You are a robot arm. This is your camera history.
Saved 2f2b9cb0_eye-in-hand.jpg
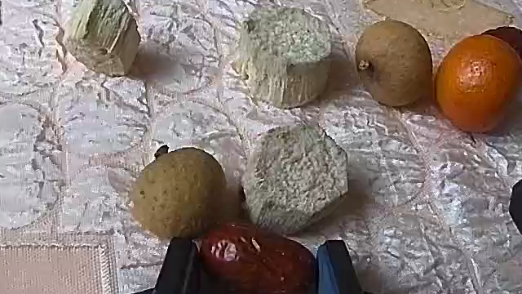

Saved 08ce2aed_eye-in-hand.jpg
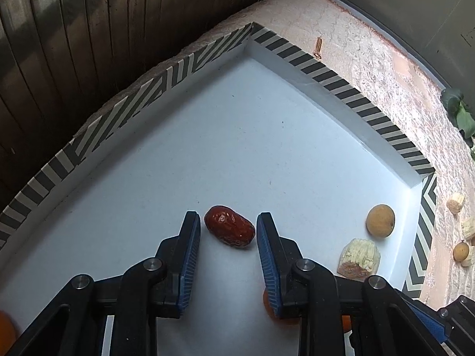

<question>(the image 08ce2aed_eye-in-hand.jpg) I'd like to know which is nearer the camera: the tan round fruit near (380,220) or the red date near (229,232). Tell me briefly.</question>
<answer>The red date, by the look of it.</answer>
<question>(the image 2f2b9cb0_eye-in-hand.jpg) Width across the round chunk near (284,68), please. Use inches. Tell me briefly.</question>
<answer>Just about 1.2 inches.</answer>
